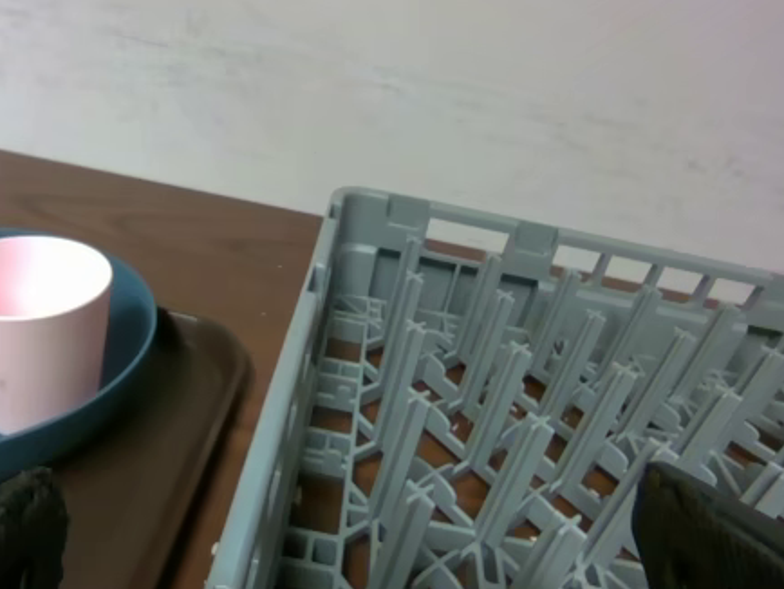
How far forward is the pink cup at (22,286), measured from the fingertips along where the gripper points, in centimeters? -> 20.8
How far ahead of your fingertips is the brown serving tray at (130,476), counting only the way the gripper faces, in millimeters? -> 157
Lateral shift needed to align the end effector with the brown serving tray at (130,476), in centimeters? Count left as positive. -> 10.3
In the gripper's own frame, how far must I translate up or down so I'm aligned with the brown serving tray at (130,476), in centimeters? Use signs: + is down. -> 13.0
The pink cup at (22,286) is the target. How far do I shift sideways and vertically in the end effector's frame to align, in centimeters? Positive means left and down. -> (16.6, 4.9)
